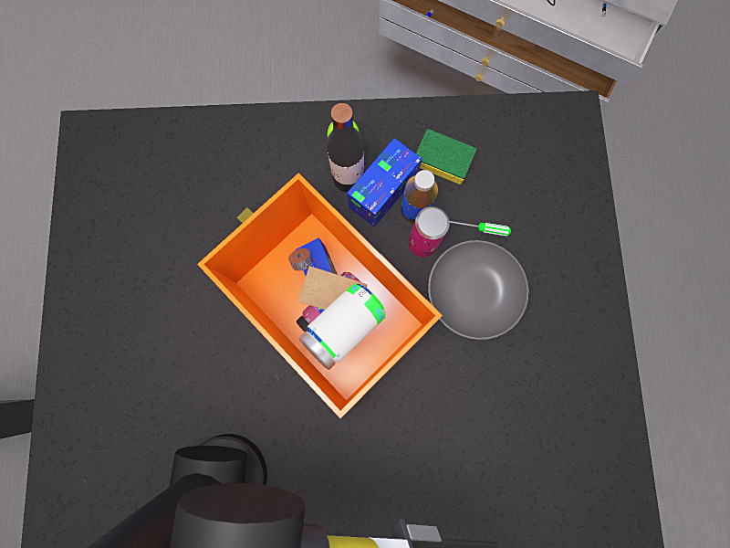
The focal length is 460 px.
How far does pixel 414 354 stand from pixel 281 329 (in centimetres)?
24.0

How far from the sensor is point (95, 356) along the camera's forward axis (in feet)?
2.641

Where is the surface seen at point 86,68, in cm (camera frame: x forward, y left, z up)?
(186.9, 114.5, 84.2)

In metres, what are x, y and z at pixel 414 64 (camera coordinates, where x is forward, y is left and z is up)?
(1.863, -0.204, 0.858)

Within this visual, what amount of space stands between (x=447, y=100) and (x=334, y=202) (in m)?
0.303

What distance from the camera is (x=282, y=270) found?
828 mm

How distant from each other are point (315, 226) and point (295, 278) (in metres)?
0.102

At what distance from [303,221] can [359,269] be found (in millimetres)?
139

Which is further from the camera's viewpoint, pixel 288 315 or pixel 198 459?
pixel 288 315

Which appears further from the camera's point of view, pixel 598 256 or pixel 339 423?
pixel 598 256

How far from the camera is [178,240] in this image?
0.843 m

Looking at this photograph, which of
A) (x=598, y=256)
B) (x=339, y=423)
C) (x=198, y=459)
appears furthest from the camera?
(x=598, y=256)

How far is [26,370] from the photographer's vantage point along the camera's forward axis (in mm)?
1648

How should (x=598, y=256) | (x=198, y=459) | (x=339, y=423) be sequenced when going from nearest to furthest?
1. (x=198, y=459)
2. (x=339, y=423)
3. (x=598, y=256)

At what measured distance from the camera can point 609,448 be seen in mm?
771

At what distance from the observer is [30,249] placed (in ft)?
5.678

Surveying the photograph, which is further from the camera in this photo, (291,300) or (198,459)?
(291,300)

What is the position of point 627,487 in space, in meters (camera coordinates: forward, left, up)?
(0.760, -0.438, -0.356)

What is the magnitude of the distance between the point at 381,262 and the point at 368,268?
145mm

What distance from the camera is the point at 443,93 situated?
1839 mm

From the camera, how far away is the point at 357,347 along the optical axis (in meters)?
0.802

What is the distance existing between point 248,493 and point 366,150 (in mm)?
647

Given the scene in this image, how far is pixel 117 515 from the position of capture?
75.7 centimetres
